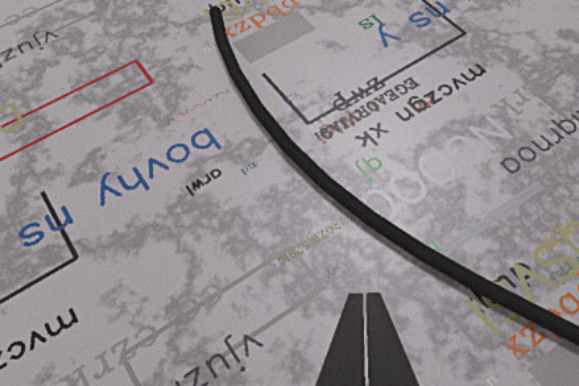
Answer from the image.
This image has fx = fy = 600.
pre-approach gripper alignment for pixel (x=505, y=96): right: 70 mm, up: 50 mm
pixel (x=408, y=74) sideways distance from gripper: right: 23 mm
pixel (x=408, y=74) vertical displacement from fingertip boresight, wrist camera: up: 60 mm
